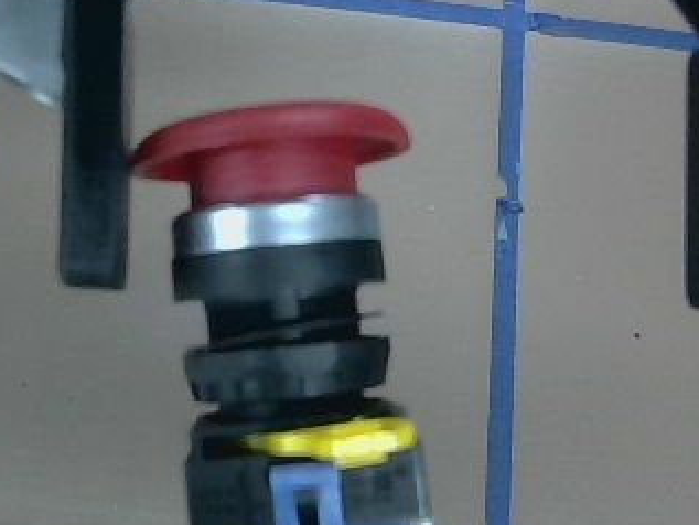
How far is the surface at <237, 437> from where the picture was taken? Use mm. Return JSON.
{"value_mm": 126}

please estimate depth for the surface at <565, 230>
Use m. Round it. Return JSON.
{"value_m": 0.46}

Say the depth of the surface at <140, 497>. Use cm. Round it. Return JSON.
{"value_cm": 40}

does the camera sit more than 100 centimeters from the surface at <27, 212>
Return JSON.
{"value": false}

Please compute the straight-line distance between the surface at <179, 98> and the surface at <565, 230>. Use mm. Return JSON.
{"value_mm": 179}

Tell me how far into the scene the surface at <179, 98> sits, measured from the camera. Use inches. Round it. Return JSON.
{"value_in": 18}

